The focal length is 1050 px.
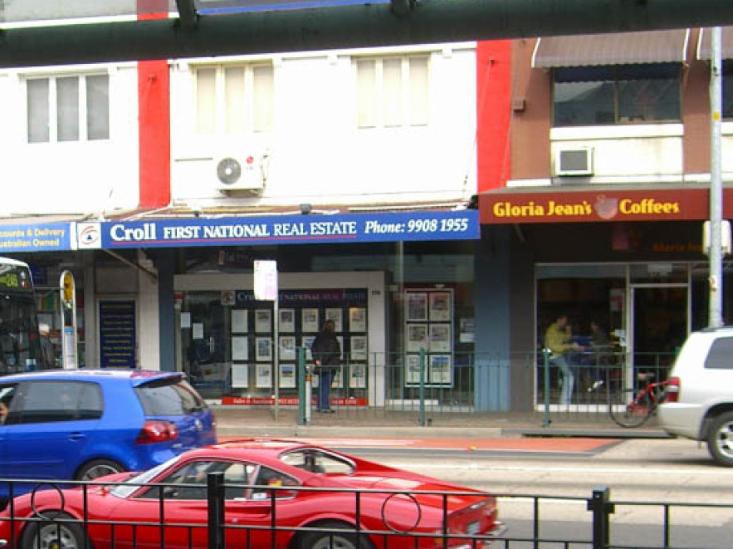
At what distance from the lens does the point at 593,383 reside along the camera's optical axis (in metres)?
20.2

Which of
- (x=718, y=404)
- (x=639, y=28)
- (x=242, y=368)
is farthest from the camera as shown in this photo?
(x=242, y=368)

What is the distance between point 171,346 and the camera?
78.7ft

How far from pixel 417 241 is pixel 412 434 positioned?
4.63m

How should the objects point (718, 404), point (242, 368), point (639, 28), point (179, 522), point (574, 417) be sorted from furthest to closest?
point (242, 368) > point (574, 417) > point (718, 404) > point (179, 522) > point (639, 28)

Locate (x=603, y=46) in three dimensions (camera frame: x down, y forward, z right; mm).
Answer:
(-4362, 20515, 4552)

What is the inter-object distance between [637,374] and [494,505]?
1445 cm

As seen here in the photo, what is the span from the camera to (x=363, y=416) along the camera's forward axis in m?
21.4

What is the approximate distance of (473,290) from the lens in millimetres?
22486

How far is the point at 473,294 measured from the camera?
73.8 ft

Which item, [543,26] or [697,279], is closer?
[543,26]

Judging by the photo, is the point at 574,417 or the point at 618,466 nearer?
the point at 618,466

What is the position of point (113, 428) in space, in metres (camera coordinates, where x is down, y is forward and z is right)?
(1.59, 10.70, -2.61)

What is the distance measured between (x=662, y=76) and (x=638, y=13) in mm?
17853

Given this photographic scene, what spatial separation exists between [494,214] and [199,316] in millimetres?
7533

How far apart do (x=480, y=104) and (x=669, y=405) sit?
30.6ft

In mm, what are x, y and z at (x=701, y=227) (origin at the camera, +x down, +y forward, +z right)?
(-938, 21655, 6808)

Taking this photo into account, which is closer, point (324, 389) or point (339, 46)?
point (339, 46)

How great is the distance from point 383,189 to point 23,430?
1290 centimetres

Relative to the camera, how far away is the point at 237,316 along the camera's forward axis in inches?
941

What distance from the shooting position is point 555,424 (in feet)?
64.7

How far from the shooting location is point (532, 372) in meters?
21.9

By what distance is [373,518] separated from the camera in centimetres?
709
